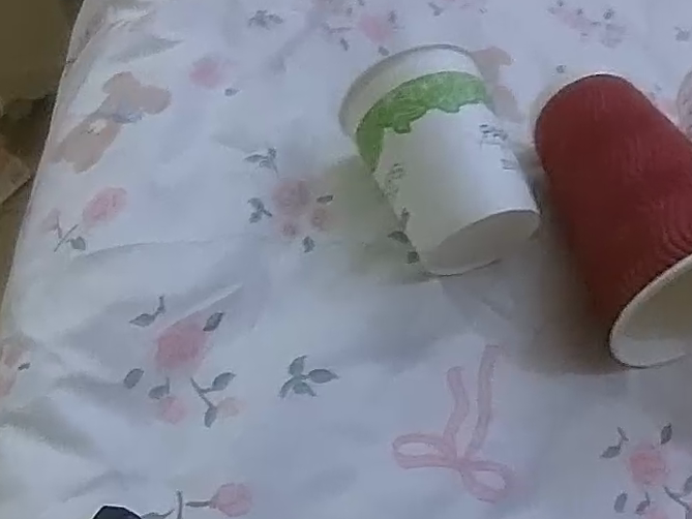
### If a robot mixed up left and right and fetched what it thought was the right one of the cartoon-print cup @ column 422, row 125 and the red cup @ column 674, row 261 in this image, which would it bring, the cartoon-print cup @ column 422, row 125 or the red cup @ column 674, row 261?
The cartoon-print cup

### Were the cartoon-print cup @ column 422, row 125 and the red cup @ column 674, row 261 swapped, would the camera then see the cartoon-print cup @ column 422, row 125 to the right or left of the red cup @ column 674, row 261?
Right

